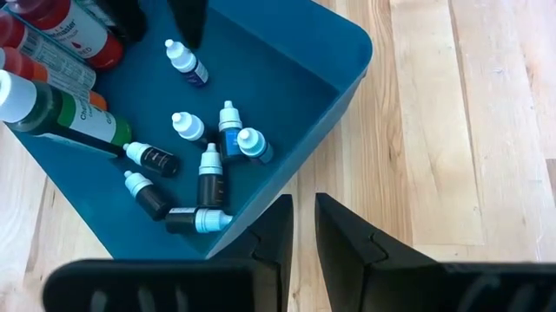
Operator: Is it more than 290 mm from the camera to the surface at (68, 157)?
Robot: No.
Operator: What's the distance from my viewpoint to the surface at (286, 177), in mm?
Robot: Around 189 mm.
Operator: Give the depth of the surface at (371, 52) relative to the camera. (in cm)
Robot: It's 15.2 cm away.
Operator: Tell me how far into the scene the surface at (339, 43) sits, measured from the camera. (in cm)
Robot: I'd say 17.7 cm.
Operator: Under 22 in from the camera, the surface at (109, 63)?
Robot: Yes.
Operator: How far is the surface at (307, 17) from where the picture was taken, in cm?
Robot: It's 17.9 cm away.
